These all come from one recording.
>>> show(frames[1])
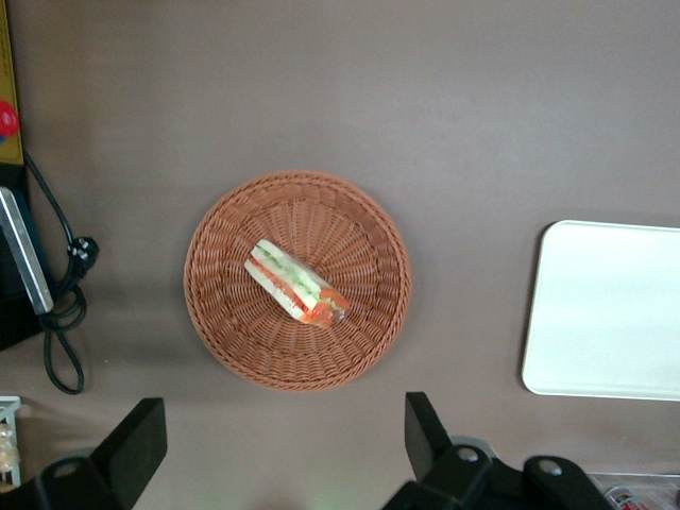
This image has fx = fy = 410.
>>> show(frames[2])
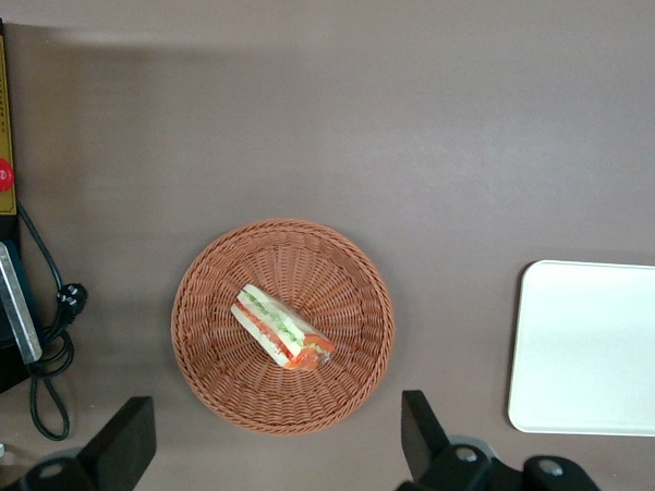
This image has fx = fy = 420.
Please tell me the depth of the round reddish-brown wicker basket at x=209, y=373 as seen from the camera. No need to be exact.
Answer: 58 centimetres
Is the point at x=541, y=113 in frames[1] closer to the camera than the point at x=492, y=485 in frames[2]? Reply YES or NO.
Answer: NO
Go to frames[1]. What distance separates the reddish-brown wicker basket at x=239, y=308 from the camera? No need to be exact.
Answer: 58 centimetres
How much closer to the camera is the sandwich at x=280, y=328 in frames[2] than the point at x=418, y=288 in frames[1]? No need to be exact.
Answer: 9 centimetres
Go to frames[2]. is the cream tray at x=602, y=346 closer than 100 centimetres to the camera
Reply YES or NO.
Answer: YES
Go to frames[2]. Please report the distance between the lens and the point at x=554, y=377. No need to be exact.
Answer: 63 centimetres
